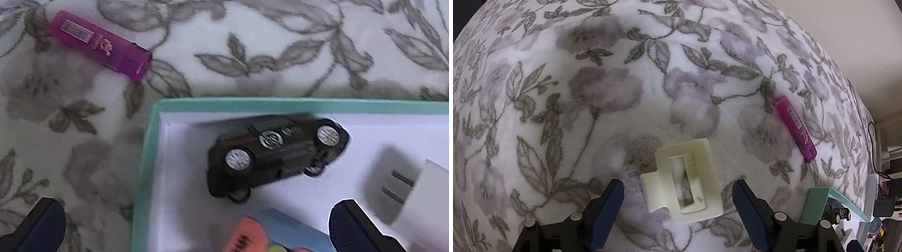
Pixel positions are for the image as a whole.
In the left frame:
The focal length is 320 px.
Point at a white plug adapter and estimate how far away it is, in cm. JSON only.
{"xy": [422, 199], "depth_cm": 12.8}
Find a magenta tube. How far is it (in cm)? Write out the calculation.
Location: (99, 48)
Edge pixels: (92, 59), (106, 30)
Size in the image = sqrt((106 - 92)^2 + (59 - 30)^2) = 32 px
Real size: about 2.0 cm
Depth = focal length * real size / size in the image = 320 * 2.0 / 32 = 20.0 cm
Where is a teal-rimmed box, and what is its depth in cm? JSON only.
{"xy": [145, 183], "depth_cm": 14.3}
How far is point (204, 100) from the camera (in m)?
0.15
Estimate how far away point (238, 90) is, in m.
0.18
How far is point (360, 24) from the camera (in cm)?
19.9
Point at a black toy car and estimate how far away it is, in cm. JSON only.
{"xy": [274, 155], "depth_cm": 13.8}
